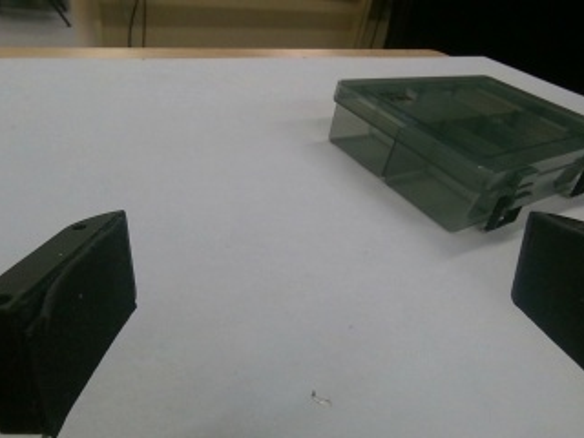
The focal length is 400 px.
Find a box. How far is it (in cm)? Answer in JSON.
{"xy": [475, 148], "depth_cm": 23.7}
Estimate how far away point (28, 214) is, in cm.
18.9
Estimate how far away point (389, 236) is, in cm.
22.7
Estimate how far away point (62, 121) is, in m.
0.264
